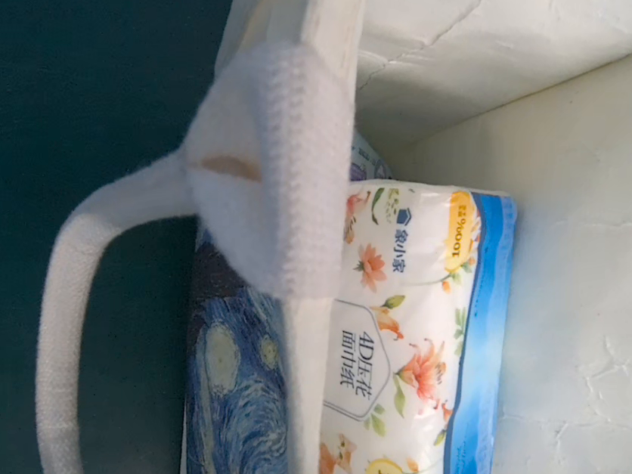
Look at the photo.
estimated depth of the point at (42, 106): 0.304 m.
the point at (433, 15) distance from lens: 0.178 m.
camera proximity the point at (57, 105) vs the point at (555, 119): The point at (555, 119).
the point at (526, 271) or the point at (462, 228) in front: The point at (462, 228).
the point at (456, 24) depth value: 0.183 m.
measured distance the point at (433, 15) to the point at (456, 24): 0.011 m.
